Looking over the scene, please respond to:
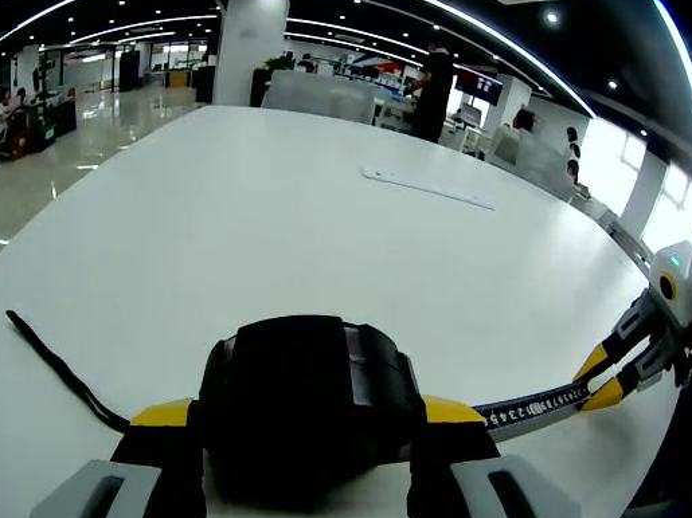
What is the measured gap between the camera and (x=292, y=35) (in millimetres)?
5013

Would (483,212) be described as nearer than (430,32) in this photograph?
Yes

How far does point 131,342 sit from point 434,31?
675.5cm

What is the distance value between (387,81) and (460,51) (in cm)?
196.4

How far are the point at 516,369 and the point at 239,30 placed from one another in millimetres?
5681

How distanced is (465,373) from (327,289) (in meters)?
0.13

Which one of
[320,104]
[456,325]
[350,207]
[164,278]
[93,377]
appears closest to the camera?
[93,377]

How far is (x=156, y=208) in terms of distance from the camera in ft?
0.84

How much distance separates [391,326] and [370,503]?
127 mm

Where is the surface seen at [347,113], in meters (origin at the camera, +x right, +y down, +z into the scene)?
(0.016, -0.648, 1.151)

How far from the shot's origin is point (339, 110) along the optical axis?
44.97 inches

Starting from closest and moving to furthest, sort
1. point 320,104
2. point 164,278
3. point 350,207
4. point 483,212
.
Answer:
point 164,278
point 350,207
point 483,212
point 320,104

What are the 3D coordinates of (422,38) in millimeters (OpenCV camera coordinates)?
(1852, -4946, 4815)

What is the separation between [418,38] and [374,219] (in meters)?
6.95

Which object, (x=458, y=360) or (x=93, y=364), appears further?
(x=458, y=360)

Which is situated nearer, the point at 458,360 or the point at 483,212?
the point at 458,360

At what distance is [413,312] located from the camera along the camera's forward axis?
224mm

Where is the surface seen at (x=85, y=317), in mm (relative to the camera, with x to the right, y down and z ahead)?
(-185, 42, 136)

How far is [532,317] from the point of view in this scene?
255 millimetres

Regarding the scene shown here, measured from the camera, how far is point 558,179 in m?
1.49

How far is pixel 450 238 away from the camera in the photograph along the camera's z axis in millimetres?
342

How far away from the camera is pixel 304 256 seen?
0.25 meters

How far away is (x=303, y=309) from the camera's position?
0.20 meters
